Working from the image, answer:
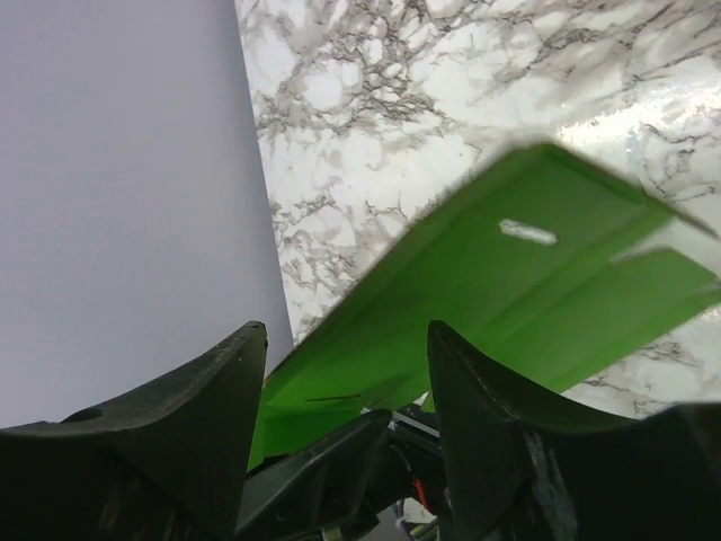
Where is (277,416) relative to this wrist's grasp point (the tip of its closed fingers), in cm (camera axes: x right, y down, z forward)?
(-3.2, 4.5, 4.9)

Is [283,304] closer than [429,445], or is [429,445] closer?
[429,445]

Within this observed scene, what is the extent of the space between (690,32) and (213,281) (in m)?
0.603

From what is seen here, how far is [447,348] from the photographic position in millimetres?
115

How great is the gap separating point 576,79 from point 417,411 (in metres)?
0.355

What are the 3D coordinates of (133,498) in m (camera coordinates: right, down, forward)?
(-0.033, 0.033, 0.064)

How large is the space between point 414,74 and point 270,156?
12.06 inches

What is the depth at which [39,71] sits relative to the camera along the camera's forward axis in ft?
1.730

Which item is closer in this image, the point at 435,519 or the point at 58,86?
the point at 435,519

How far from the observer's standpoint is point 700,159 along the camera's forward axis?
0.231 metres

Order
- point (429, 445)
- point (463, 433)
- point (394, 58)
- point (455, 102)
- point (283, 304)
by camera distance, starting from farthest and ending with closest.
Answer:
1. point (283, 304)
2. point (429, 445)
3. point (394, 58)
4. point (455, 102)
5. point (463, 433)

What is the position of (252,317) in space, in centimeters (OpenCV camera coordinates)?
(-17.5, 7.0, 70.0)

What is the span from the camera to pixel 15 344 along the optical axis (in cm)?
52.7

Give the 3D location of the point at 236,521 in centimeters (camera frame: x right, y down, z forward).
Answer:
(-3.3, 6.4, 11.2)

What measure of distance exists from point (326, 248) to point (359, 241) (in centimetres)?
7.7

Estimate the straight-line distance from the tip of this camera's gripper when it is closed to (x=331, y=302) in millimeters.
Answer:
435

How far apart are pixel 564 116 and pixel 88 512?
31.0cm

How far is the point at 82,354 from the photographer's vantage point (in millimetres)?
569

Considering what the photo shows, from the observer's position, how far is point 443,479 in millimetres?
464

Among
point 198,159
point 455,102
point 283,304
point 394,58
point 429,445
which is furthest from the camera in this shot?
point 283,304

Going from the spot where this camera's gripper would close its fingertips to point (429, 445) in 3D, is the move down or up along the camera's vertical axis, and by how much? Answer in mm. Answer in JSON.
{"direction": "down", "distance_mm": 167}

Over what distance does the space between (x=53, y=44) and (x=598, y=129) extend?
2.024 ft

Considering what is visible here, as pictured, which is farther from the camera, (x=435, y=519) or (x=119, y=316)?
(x=119, y=316)

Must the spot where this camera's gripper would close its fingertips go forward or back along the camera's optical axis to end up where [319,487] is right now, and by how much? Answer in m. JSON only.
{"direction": "forward", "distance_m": 0.061}

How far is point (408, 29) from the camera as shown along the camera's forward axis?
1.226 feet

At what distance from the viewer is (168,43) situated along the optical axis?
609 millimetres

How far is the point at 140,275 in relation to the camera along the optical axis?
60.3 cm
